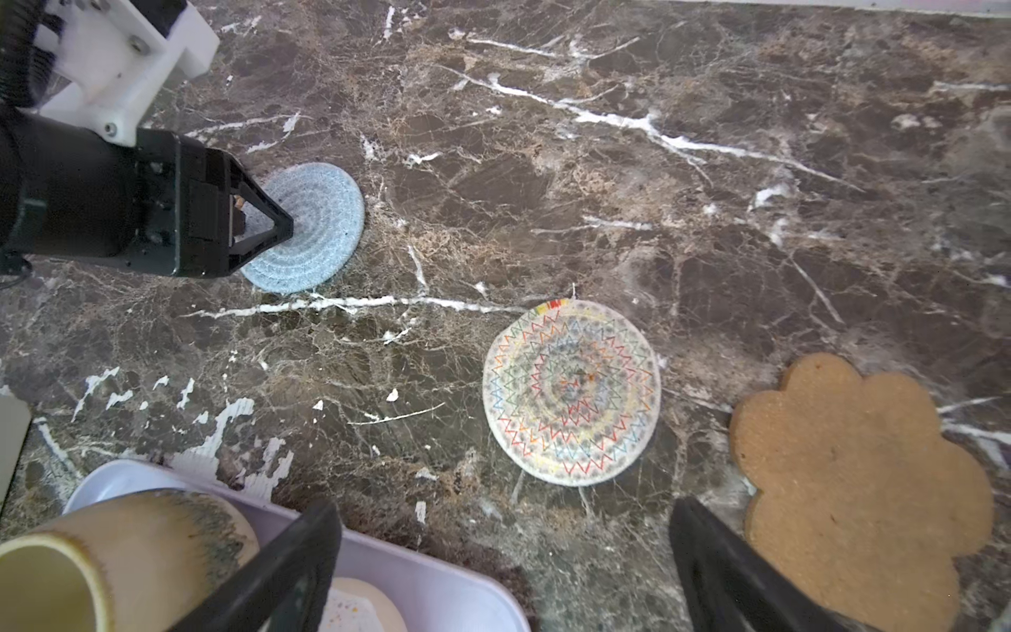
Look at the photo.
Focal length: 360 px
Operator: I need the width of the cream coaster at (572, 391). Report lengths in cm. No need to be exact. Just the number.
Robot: 11
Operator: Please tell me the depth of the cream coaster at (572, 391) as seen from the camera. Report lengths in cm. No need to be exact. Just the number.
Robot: 22
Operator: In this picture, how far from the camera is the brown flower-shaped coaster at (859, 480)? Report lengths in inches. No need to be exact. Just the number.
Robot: 7
